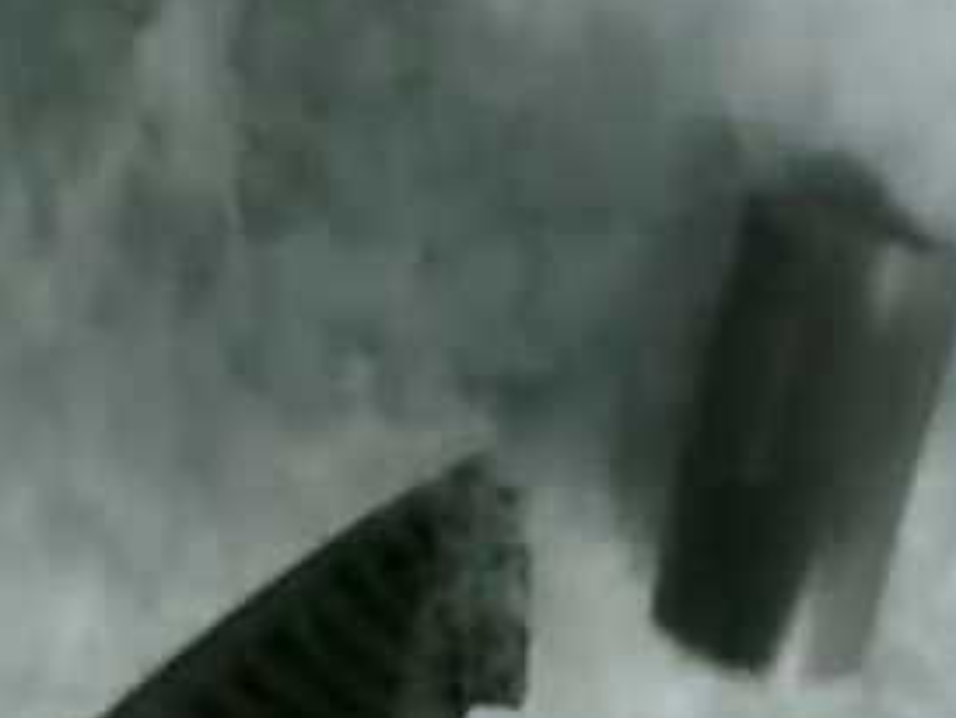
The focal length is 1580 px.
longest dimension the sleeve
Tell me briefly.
Probably 39 mm.
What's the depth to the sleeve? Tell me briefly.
Roughly 118 mm.
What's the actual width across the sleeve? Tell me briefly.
About 18 mm across.
